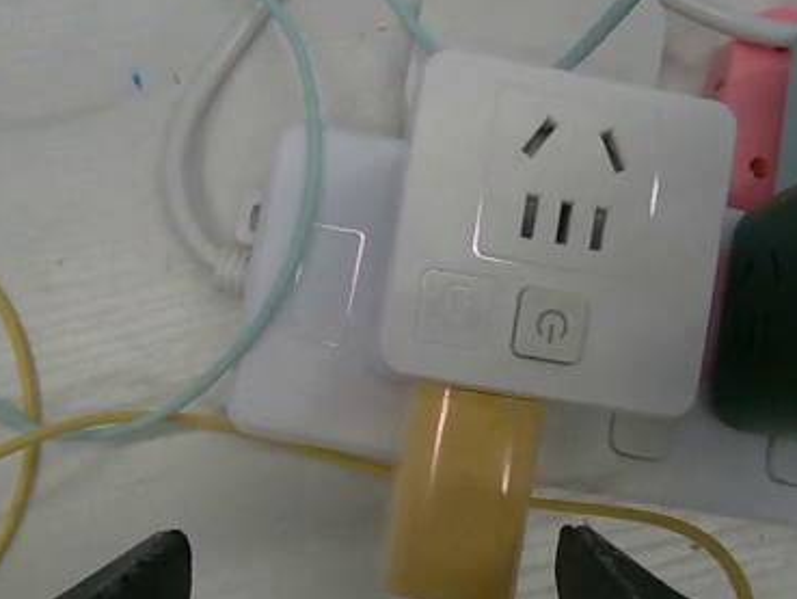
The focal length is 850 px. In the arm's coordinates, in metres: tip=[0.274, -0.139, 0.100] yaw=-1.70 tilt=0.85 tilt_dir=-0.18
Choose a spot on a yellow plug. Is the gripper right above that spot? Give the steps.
Yellow plug: at (463, 491)
Spot straight below the gripper: (369, 493)
Gap right in the image ≈ 0.017 m
Gap up in the image ≈ 0.007 m
Image right, in the arm's axes = (cos(yaw), sin(yaw)) = (cos(-1.70), sin(-1.70)) = (-0.129, -0.992)
Image up, in the arm's axes = (-sin(yaw), cos(yaw)) = (0.992, -0.129)
Move = gap right × image right + gap up × image up = 0.017 × (-0.129, -0.992) + 0.007 × (0.992, -0.129) = (0.005, -0.018) m
Goal = tip + move = (0.274, -0.139) + (0.005, -0.018) = (0.279, -0.157) m
Length of the move = √(0.005² + (-0.018)²) = 0.019 m
Lined up (within 0.02 m)? 0.019 < 0.02, so yes
